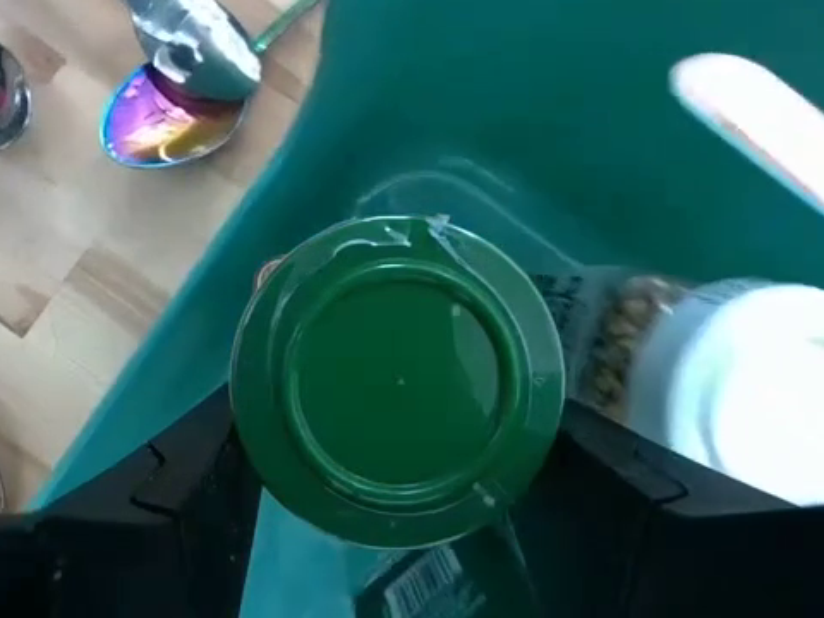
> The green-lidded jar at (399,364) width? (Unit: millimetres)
46 millimetres
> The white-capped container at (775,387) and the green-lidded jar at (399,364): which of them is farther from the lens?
the white-capped container
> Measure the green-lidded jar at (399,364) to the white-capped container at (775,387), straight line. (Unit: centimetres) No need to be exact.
7 centimetres
